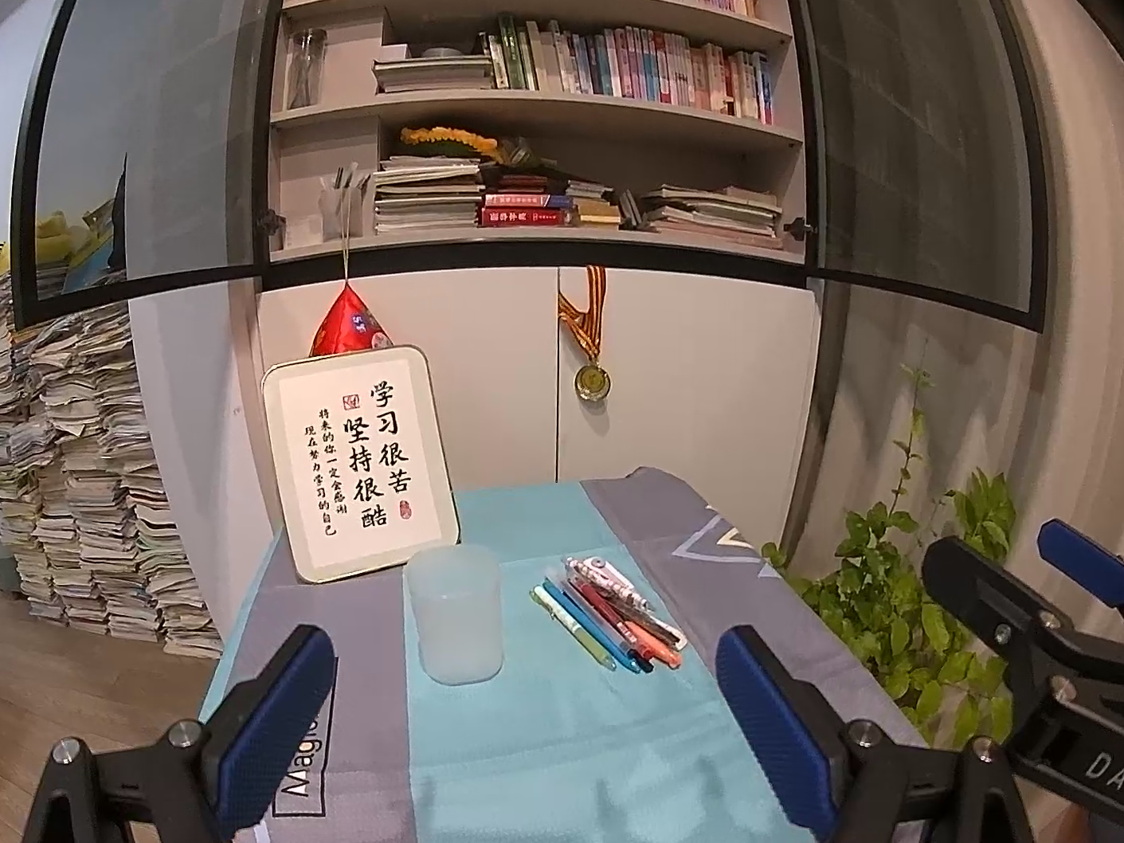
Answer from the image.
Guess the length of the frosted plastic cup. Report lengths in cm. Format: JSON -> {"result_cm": 11.2}
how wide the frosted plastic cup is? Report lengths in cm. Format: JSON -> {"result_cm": 6.4}
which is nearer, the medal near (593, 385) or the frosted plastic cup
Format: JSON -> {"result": "frosted plastic cup"}
